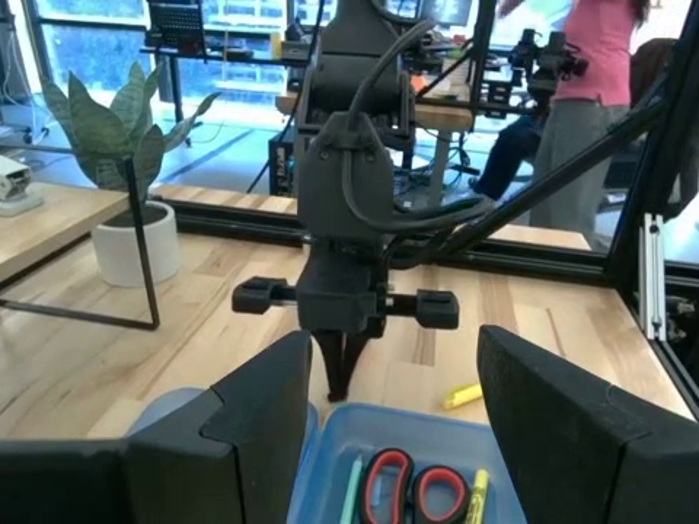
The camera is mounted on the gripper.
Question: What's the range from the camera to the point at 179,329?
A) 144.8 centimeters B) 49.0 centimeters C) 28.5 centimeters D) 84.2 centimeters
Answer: B

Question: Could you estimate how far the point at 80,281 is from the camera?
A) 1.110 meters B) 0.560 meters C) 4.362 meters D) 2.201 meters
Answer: B

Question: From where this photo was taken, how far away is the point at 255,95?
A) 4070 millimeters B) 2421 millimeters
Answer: A

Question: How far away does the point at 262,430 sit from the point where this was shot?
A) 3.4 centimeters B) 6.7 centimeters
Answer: B

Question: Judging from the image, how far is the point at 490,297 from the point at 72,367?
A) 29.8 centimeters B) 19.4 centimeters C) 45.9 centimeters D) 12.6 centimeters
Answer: C

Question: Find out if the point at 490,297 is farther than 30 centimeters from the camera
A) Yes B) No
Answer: A

